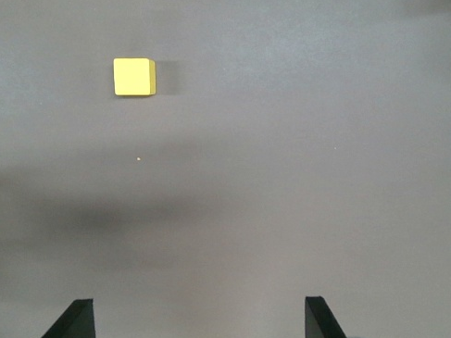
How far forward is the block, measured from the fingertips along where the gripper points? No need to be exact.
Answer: About 13 inches.
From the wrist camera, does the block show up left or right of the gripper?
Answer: Left.
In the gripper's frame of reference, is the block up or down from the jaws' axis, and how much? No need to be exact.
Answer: Up: 6 inches.
